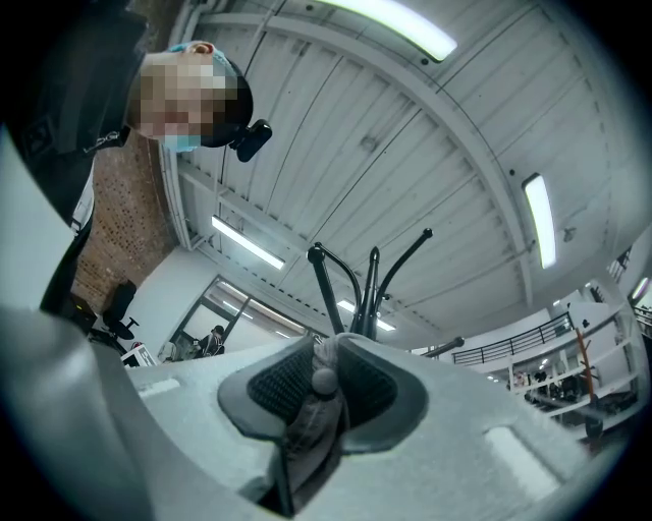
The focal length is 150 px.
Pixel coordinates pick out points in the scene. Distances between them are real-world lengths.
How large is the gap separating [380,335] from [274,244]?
10.793 ft

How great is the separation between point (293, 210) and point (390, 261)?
1.367 meters

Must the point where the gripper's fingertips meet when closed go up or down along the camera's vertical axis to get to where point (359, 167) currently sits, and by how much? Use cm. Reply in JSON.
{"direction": "up", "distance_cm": 90.6}

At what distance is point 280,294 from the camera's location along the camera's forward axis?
3437mm

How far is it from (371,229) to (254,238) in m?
1.841

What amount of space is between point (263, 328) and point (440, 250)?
11.863 ft

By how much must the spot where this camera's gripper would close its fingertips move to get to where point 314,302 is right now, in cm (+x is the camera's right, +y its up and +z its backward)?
(-31.6, -85.1, -323.5)

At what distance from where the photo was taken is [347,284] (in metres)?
2.148

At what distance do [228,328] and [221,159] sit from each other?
3111 mm

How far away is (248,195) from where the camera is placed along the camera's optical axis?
1.789 meters

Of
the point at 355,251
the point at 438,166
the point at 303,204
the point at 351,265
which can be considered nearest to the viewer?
the point at 438,166

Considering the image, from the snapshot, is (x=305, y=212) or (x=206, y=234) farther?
(x=206, y=234)

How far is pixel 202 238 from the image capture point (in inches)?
110.26

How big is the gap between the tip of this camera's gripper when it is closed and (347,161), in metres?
1.485

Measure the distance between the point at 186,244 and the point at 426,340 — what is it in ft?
18.403

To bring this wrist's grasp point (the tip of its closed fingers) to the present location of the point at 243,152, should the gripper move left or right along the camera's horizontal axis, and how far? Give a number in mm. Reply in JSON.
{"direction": "left", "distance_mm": 110}

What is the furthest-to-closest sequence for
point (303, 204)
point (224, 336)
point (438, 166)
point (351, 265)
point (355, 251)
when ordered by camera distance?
1. point (224, 336)
2. point (351, 265)
3. point (355, 251)
4. point (303, 204)
5. point (438, 166)

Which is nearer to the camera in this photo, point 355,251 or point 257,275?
point 355,251

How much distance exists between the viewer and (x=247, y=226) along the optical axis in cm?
220.3

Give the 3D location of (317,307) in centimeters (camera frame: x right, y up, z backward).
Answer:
(-26.8, -106.6, -348.9)

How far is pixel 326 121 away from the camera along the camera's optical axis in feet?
3.351

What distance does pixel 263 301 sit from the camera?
3359 millimetres

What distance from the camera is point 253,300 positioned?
332.7 cm

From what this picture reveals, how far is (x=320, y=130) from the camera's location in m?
1.088

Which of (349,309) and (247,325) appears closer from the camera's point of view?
(349,309)

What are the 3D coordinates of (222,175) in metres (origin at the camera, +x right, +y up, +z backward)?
(-1.409, 1.153, -1.640)

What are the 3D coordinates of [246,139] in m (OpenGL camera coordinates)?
(-0.108, 0.160, -0.155)
